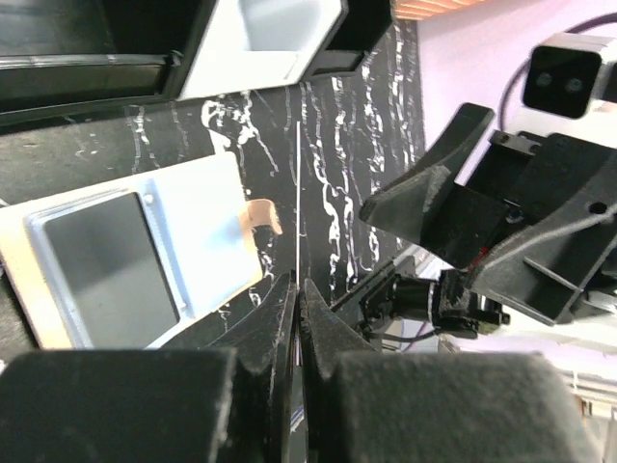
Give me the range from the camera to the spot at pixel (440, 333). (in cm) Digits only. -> 49.0
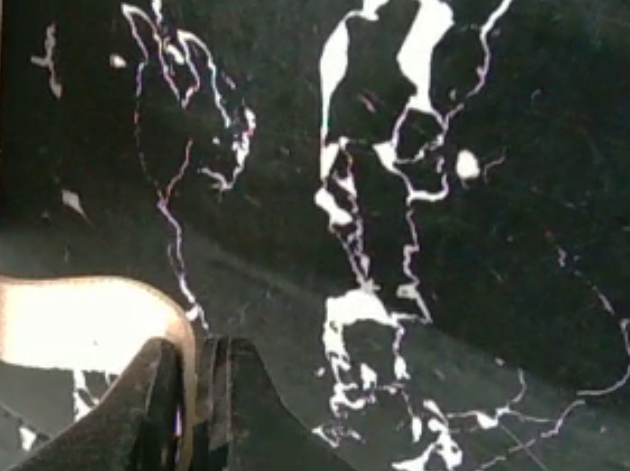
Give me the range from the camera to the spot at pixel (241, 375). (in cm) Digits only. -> 11.8
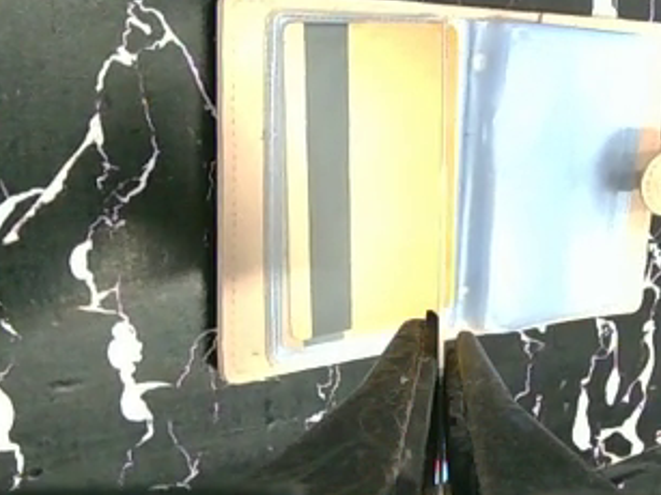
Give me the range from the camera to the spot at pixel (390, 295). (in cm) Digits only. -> 25.0
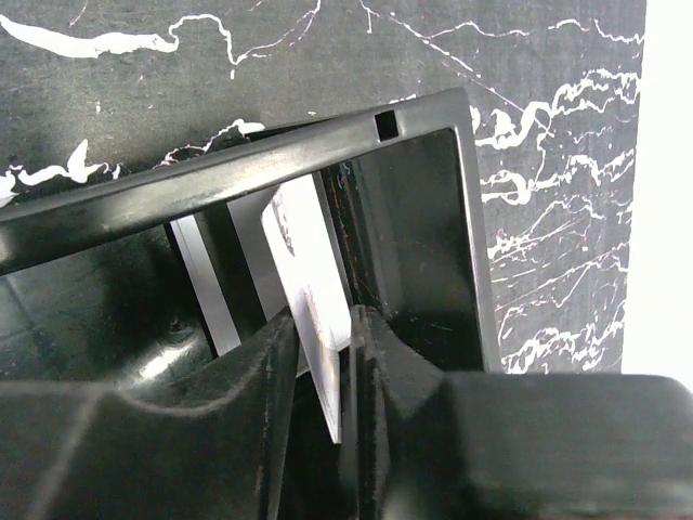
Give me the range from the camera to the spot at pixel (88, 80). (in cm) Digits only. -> 13.5
